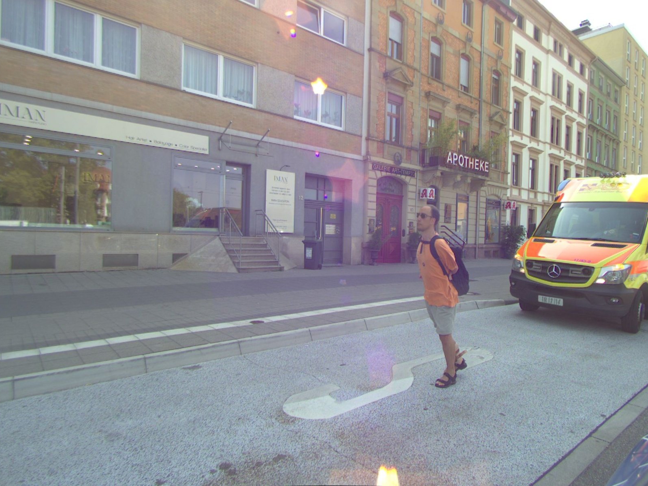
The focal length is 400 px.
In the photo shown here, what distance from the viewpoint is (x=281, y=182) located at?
14.9 m

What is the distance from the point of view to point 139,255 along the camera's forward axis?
39.3 feet

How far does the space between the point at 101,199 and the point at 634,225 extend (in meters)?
14.0

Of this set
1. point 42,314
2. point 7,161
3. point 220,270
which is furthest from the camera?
point 7,161

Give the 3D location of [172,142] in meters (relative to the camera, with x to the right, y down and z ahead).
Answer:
(-4.66, -2.99, 12.47)

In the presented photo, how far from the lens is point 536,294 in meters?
6.83

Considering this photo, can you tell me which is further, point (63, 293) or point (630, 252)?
point (63, 293)

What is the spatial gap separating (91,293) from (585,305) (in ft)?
28.6

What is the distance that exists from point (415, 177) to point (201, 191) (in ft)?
33.4

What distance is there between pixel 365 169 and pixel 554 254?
11.6 metres

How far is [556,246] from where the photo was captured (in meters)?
6.85

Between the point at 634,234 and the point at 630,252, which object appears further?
the point at 634,234

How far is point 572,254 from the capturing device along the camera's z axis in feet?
21.2

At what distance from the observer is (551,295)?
6600mm

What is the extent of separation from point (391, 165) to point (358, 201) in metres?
2.51

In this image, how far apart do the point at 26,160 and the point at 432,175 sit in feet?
55.5

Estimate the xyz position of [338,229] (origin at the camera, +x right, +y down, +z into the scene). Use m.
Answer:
(0.64, -0.58, 17.72)

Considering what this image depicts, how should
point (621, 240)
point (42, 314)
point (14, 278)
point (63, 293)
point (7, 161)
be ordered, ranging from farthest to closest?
point (7, 161) → point (14, 278) → point (63, 293) → point (621, 240) → point (42, 314)

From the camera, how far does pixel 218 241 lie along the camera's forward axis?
13.0 m

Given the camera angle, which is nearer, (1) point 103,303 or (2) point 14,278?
(1) point 103,303

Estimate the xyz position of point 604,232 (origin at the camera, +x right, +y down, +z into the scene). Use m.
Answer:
(4.83, -0.17, 6.81)

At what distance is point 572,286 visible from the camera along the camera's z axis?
6423 millimetres

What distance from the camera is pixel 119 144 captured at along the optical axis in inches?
456
